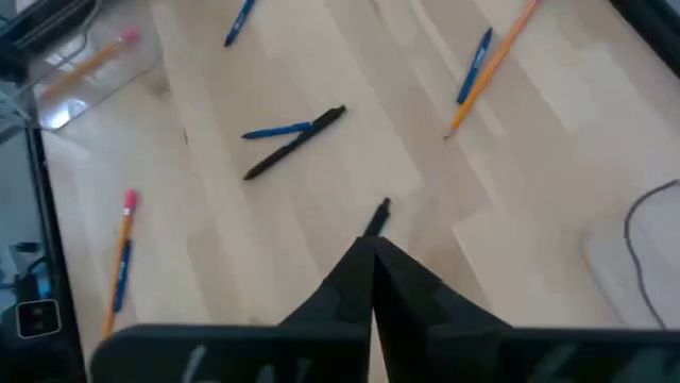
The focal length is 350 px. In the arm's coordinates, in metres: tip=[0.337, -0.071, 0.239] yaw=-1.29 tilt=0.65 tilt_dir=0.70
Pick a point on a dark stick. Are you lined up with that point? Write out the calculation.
Dark stick: at (379, 216)
Where the gripper would land if lowered straight down: (425, 264)
Error right in the picture ≈ -0.044 m
Error up in the picture ≈ 0.049 m
Picture right, in the arm's axes = (cos(yaw), sin(yaw)) = (cos(-1.29), sin(-1.29)) = (0.277, -0.961)
Picture up, in the arm's axes = (-sin(yaw), cos(yaw)) = (0.961, 0.277)
Move = error right * picture right + error up * picture up = -0.044 * (0.277, -0.961) + 0.049 * (0.961, 0.277) = (0.035, 0.056) m
New position = tip + move = (0.337, -0.071) + (0.035, 0.056) = (0.372, -0.015) m
Distance to move = sqrt(0.035^2 + 0.056^2) = 0.066 m
Lined up (within 0.02 m)? 0.066 >= 0.02, so no
